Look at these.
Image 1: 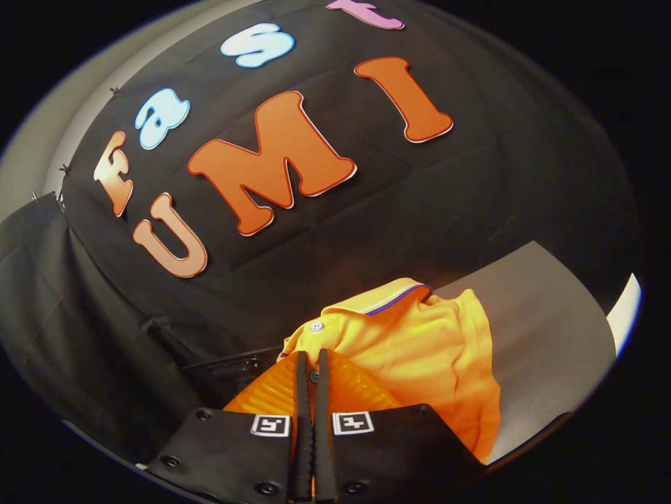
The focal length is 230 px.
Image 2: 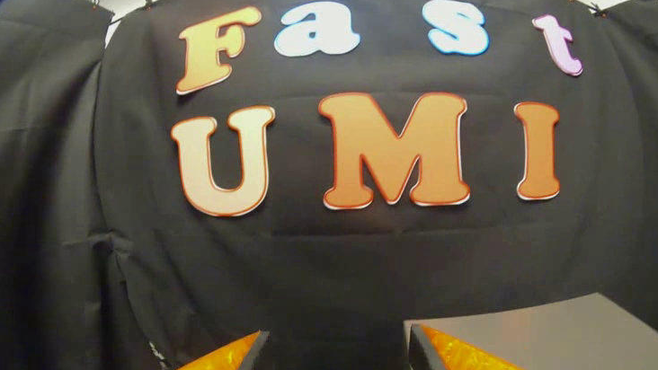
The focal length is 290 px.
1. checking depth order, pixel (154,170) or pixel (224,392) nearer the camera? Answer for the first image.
Pixel (154,170)
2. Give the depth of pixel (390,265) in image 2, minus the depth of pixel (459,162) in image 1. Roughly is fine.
218 mm
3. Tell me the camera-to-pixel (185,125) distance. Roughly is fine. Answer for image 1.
431 mm
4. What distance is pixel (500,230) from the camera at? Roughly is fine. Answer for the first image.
594 mm
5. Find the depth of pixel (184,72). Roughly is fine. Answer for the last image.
766 mm
